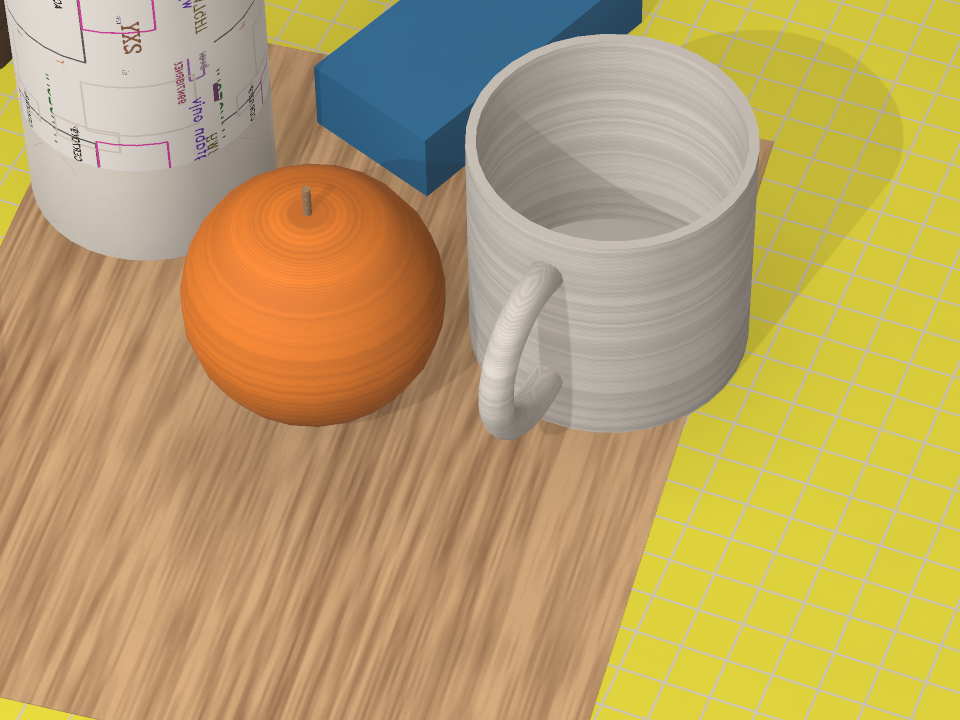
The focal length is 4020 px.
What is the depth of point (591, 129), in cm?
119.1
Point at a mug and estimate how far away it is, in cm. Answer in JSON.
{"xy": [608, 178], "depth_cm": 120.7}
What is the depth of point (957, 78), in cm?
126.4
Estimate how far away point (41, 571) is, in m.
1.143
